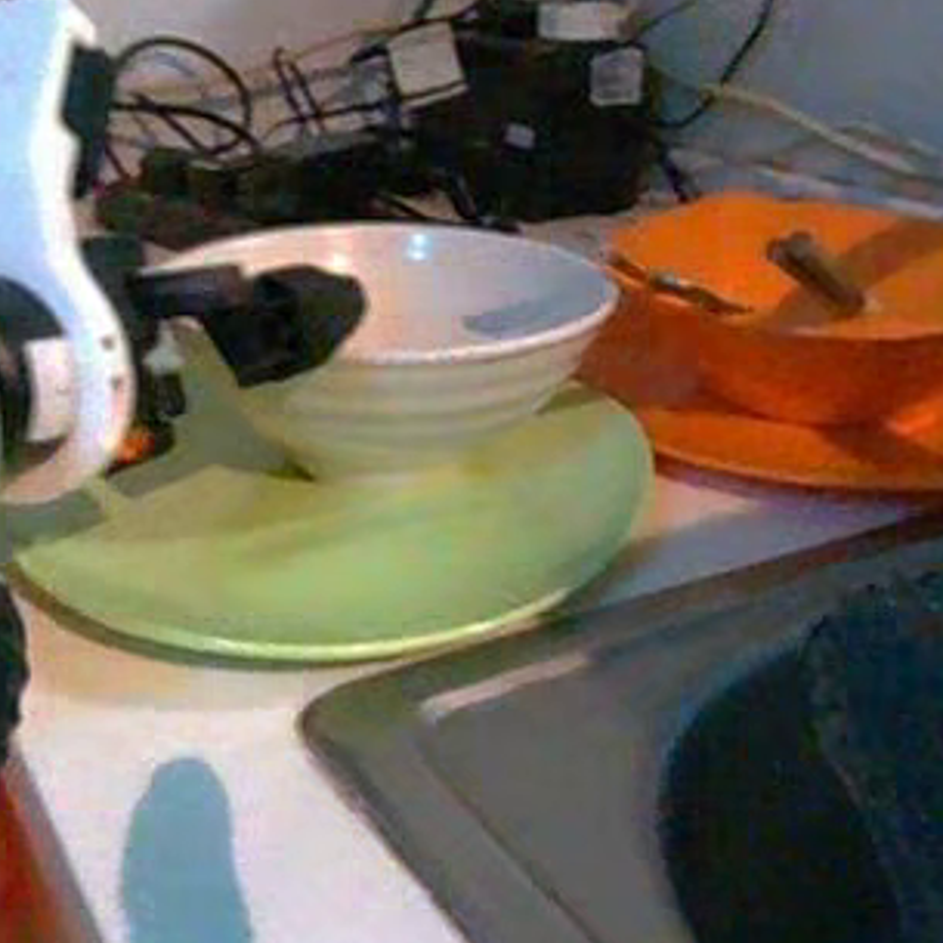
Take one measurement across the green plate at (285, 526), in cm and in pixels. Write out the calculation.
Actual span: about 19.8 cm
Opposite edges: (13, 531), (632, 521)
Span in the image = sqrt((632 - 13)^2 + (531 - 521)^2) = 619 px
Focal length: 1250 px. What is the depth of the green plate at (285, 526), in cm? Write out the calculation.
Distance = focal length * actual span / span in the image = 1250 * 19.8 / 619 = 40.0 cm
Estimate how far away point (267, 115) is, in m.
0.876
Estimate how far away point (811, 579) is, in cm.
37.8
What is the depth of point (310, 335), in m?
0.341
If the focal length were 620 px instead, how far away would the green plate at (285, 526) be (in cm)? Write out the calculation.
Distance = focal length * actual span / span in the image = 620 * 19.8 / 619 = 19.8 cm
